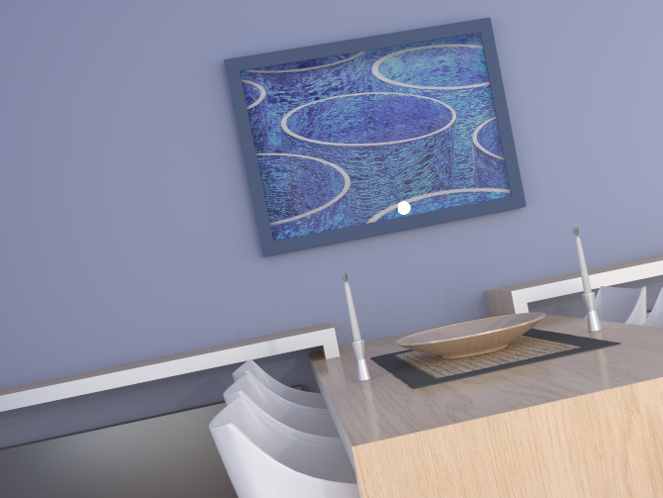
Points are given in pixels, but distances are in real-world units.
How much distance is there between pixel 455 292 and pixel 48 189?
1.90m

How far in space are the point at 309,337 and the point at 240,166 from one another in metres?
0.93

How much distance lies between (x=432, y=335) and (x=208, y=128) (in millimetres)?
1632

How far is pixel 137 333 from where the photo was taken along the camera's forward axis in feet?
13.2

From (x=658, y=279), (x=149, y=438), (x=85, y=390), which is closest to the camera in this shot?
(x=85, y=390)

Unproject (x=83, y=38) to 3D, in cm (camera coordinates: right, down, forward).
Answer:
(-110, -94, 406)

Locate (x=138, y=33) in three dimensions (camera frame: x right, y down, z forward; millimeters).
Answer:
(-866, -969, 4075)

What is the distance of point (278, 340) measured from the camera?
142 inches

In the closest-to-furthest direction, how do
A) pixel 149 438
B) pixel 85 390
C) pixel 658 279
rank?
pixel 85 390 → pixel 149 438 → pixel 658 279

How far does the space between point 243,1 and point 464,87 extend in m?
1.09

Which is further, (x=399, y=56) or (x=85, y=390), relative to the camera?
(x=399, y=56)

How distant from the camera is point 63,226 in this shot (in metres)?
4.02

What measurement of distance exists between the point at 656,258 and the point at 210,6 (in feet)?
7.68

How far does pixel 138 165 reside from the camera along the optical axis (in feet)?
13.3

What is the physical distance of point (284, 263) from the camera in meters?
4.08

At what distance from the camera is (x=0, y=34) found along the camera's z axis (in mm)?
4039

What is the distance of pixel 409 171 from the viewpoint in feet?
13.3

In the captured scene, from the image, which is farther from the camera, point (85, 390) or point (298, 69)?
point (298, 69)

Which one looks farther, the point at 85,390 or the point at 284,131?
the point at 284,131

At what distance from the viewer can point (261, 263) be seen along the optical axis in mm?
4073

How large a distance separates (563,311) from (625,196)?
2.10 feet

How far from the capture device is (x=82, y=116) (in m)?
4.04

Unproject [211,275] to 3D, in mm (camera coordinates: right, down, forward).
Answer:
(-546, 123, 4056)
